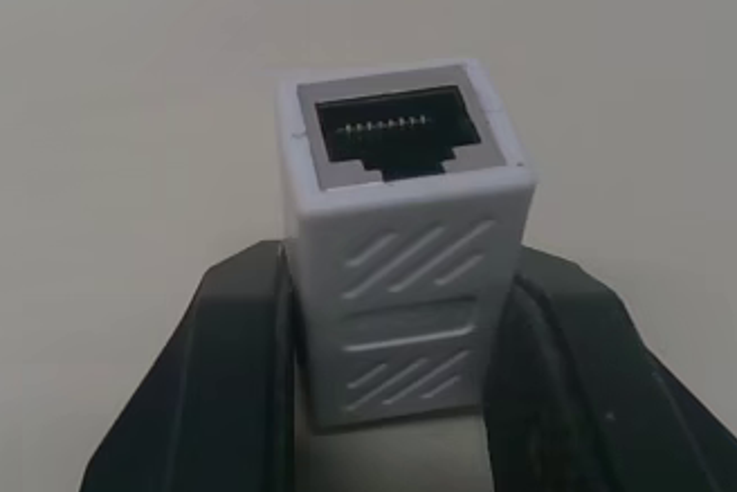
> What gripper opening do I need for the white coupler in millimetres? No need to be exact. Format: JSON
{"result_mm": 21}
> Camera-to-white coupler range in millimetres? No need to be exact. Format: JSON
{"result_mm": 78}
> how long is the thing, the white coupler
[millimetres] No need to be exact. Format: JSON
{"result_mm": 36}
